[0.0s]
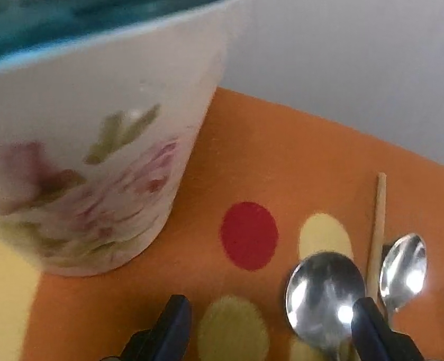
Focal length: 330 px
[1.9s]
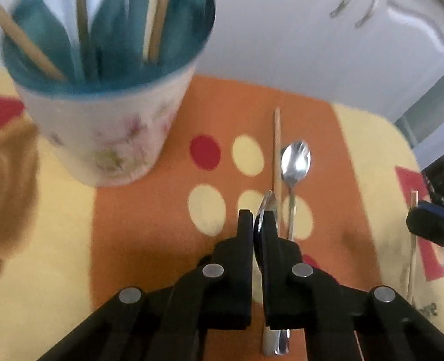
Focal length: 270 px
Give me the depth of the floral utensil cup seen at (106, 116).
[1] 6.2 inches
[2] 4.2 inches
[2]
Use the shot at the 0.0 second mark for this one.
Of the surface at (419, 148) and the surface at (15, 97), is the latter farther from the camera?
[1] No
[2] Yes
[1]
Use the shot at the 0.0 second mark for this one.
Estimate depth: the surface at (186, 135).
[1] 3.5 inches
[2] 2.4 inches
[1]
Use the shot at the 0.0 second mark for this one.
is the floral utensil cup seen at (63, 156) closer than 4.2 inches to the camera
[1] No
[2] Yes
[2]
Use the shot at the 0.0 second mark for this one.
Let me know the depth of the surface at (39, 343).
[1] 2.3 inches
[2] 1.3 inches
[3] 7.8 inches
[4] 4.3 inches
[4]
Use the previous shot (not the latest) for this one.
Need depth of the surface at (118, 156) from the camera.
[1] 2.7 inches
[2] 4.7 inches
[1]
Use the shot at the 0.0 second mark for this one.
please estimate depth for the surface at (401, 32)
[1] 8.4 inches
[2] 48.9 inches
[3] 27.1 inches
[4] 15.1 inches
[4]
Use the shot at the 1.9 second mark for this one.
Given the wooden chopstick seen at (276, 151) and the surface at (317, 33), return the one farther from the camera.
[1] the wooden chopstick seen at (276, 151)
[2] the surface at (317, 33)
[2]
